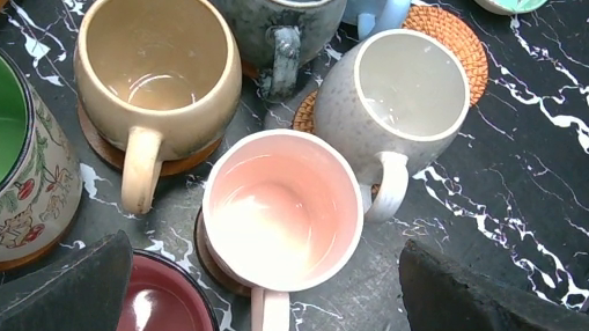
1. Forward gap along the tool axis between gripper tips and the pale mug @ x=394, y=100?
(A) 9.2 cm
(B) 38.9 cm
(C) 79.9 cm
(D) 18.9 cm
D
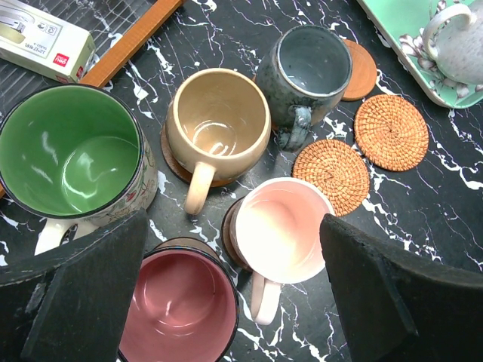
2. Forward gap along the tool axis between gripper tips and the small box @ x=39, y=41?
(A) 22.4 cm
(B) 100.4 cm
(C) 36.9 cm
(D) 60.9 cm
A
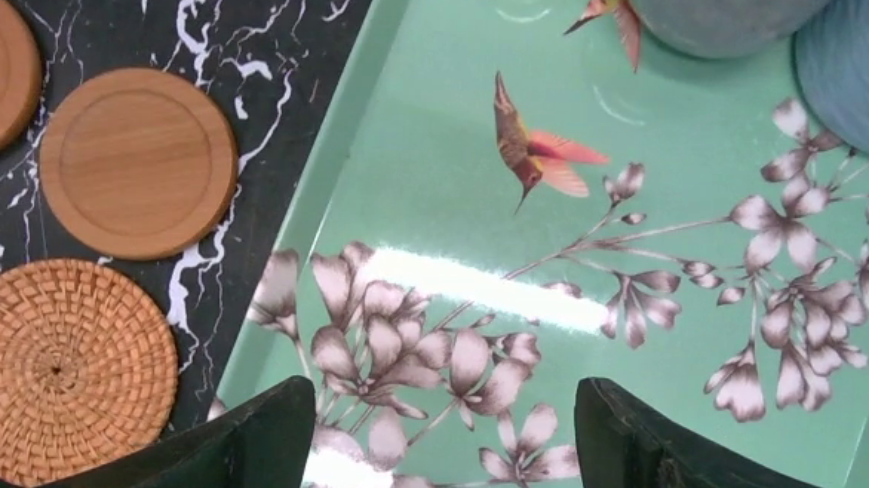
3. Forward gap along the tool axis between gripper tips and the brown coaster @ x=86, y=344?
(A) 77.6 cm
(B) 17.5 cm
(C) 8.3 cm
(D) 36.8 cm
C
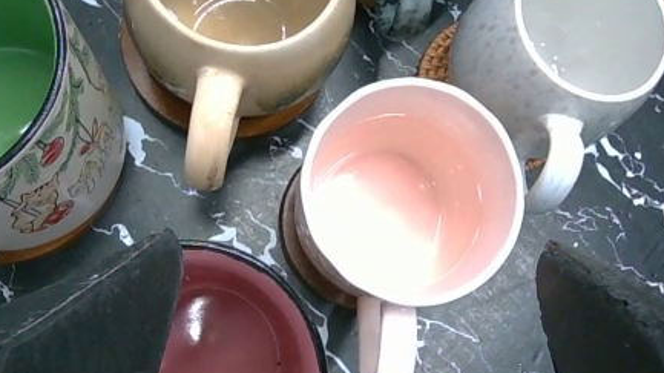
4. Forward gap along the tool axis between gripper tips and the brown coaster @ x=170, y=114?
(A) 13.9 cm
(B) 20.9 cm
A
